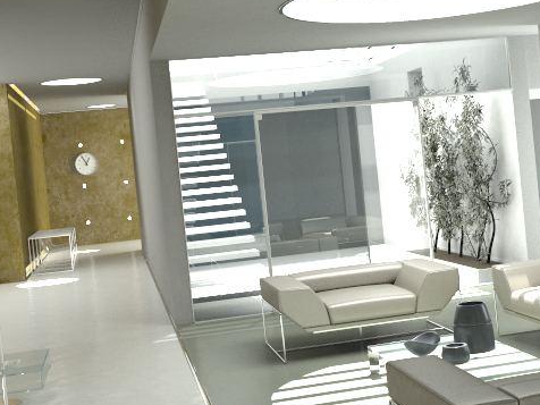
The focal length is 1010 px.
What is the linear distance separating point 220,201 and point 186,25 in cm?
281

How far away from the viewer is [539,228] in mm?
11002

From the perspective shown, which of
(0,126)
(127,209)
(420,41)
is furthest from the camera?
(127,209)

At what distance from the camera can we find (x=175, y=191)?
409 inches

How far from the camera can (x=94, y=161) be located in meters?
25.1

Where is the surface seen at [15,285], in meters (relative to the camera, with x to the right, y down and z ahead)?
(-4.07, 1.32, 16.61)

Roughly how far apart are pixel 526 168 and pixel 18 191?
31.6 ft

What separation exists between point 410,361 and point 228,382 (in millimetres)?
2955

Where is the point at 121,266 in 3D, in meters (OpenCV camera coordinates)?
(-2.60, 1.12, 18.16)

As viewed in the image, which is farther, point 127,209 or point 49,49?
point 127,209

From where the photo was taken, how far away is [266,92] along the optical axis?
34.4 ft

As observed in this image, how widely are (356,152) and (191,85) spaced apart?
6.12ft

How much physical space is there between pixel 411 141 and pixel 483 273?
171 cm

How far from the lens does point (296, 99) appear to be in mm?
10550

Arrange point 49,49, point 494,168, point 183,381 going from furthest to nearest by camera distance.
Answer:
1. point 49,49
2. point 494,168
3. point 183,381

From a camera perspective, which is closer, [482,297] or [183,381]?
[183,381]

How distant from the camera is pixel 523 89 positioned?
10.9 metres

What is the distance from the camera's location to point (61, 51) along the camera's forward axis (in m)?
13.6

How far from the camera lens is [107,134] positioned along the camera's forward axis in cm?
2516

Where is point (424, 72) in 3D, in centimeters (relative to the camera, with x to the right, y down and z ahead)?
(168, -141, 1076)

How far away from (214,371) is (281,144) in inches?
131

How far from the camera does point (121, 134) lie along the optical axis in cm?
2521

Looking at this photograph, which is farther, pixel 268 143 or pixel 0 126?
pixel 0 126
